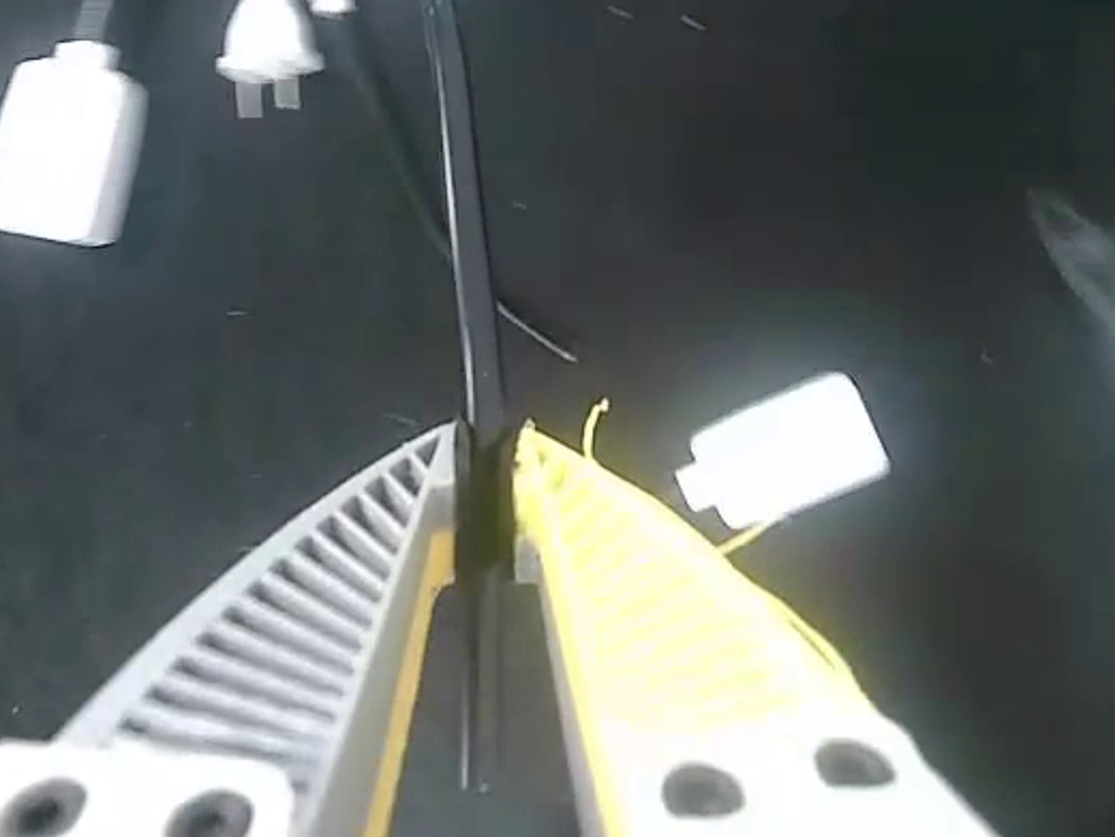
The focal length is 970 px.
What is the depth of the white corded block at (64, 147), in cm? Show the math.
Real span: about 6.0 cm
Edge pixels: (46, 239), (86, 42)
Span in pixels = sqrt((86 - 46)^2 + (239 - 42)^2) = 201 px
Distance = focal length * real span / span in pixels = 970 * 6.0 / 201 = 29.0 cm
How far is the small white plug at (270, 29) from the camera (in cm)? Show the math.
Real span: about 2.8 cm
Edge pixels: (224, 46), (305, 17)
Span in pixels = sqrt((305 - 224)^2 + (46 - 17)^2) = 86 px
Distance = focal length * real span / span in pixels = 970 * 2.8 / 86 = 31.6 cm
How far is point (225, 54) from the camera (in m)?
0.301
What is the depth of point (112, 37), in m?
0.303
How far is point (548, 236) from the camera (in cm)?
29.7
